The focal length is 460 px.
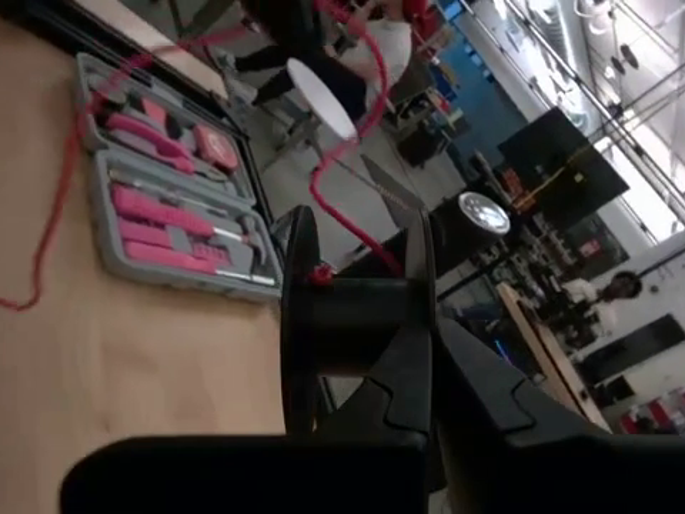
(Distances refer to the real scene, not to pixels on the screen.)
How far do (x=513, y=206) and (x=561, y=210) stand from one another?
25.5cm

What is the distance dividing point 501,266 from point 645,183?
2.363 m

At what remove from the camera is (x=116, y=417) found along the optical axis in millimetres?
320

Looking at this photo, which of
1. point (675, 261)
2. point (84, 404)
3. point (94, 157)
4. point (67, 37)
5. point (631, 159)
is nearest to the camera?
point (84, 404)

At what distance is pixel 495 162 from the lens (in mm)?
2778

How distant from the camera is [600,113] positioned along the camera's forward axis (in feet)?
13.687

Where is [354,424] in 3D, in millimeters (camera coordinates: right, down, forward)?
(2, 21, 59)

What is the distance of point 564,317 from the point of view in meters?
2.600

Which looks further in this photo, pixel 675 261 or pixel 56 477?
pixel 675 261

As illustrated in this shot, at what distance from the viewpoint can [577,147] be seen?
2.312 m

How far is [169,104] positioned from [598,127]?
4.605 m

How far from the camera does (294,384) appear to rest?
115 millimetres

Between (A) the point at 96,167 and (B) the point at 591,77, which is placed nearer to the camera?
(A) the point at 96,167

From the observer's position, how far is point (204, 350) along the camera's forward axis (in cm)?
41.6

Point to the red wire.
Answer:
(367, 240)

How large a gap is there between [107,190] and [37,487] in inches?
8.77

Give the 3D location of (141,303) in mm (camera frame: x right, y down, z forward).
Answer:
(-162, 38, 393)

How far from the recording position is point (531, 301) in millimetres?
2499
